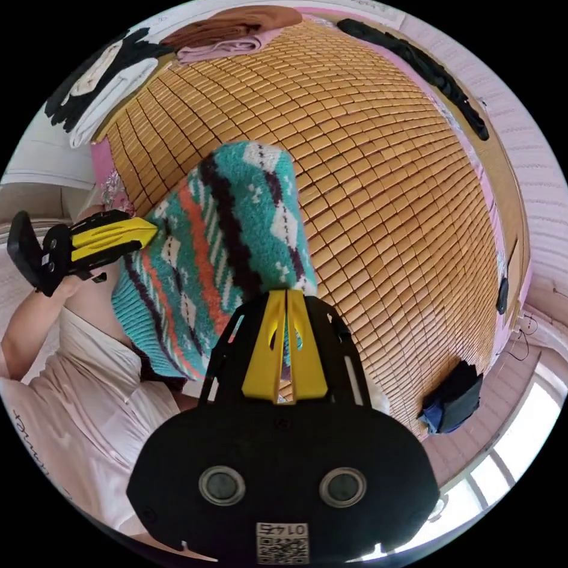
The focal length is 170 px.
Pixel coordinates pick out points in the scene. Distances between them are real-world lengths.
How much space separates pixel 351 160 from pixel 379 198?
0.277 ft

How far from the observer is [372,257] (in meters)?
0.272

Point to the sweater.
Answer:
(229, 247)

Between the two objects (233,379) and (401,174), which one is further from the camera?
(401,174)

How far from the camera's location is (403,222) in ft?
0.859

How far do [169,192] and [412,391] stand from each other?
0.741 m

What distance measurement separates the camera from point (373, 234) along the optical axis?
0.265m

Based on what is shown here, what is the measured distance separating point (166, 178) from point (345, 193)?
12.10 inches

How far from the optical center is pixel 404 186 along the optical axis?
24.6 cm

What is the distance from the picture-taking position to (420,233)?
265mm

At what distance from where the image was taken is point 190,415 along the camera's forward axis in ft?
0.138

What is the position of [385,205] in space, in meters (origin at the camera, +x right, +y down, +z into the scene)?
(0.185, -0.145, 0.257)

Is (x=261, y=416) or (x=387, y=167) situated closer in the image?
(x=261, y=416)

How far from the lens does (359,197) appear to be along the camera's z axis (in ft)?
0.821

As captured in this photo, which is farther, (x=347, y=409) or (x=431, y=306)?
(x=431, y=306)

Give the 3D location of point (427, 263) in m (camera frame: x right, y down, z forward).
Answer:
(0.300, -0.046, 0.276)

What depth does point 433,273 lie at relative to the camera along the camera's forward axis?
11.02 inches

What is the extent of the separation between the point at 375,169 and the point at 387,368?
41.2cm
